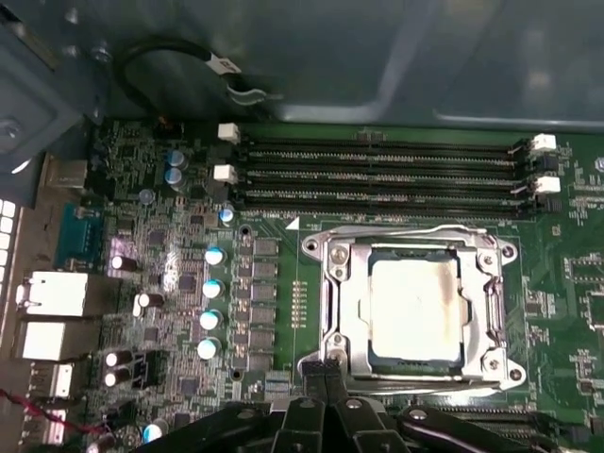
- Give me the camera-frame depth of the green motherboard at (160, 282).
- 176 millimetres
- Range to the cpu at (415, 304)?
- 166 millimetres
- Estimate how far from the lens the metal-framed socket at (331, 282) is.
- 171 millimetres
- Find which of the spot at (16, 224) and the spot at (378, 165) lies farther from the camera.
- the spot at (378, 165)
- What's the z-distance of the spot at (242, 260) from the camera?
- 177 millimetres
